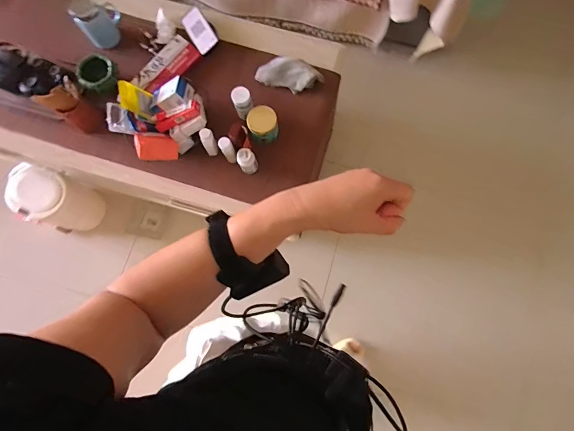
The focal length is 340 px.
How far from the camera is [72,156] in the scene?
1168 millimetres

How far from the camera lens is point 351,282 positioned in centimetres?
135.6

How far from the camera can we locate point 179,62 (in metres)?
1.06

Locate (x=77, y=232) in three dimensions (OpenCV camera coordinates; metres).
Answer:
(-0.842, 0.068, 1.448)

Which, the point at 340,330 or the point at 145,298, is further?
the point at 340,330

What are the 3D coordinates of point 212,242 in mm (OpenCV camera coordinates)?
(-72, 26, 345)

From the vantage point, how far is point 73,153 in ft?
3.80

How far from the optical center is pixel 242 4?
1420 mm

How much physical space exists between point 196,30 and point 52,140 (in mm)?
556

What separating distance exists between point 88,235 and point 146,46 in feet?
2.69

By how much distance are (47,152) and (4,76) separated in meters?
0.24

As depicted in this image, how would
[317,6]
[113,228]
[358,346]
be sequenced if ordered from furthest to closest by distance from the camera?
[113,228], [317,6], [358,346]

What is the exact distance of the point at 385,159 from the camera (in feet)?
6.30

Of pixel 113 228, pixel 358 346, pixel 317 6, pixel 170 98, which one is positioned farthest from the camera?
pixel 113 228

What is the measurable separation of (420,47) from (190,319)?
135.8 cm

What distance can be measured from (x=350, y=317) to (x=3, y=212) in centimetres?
151.0

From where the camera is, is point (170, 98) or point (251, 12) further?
point (251, 12)

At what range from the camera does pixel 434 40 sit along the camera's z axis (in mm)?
1223

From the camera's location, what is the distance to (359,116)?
5.568 ft

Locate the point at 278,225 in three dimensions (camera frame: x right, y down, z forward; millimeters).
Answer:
(-7, 9, 331)

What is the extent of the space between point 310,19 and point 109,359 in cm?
145.3

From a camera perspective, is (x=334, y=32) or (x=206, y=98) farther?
(x=334, y=32)

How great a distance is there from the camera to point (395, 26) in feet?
4.58
